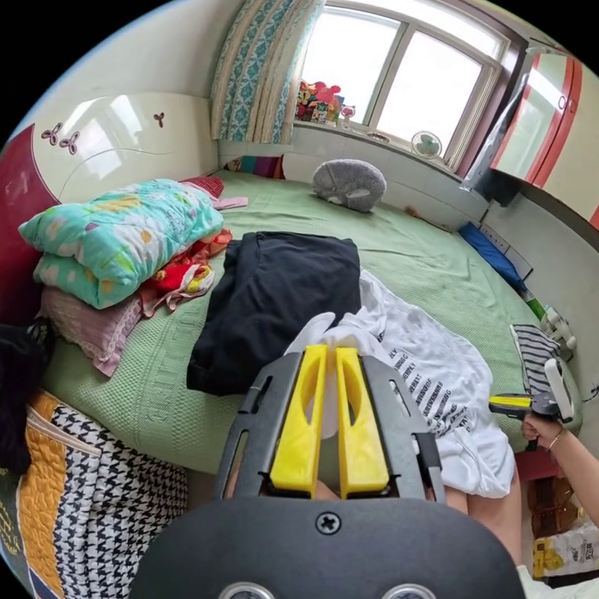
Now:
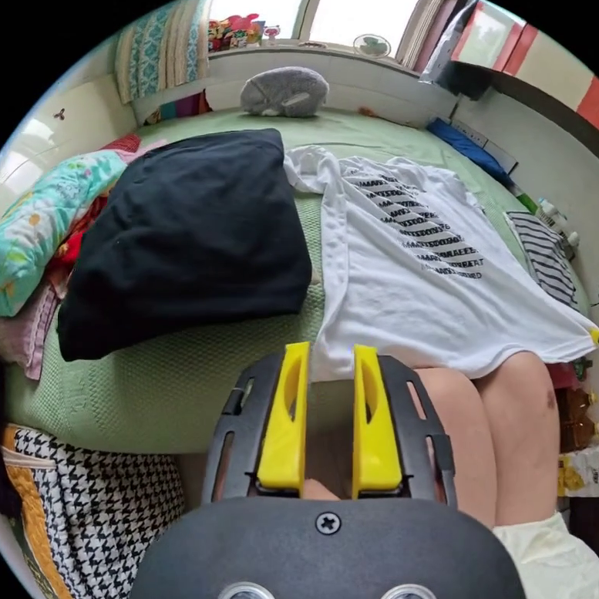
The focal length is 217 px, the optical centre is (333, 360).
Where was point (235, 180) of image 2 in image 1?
[331, 296]
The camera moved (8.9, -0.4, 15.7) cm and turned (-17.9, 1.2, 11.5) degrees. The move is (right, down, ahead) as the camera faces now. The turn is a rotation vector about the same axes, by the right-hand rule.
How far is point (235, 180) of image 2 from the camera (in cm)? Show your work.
In image 1: (331, 296)
Lens distortion: too large to triangulate
Depth by eye: about 23.1 cm
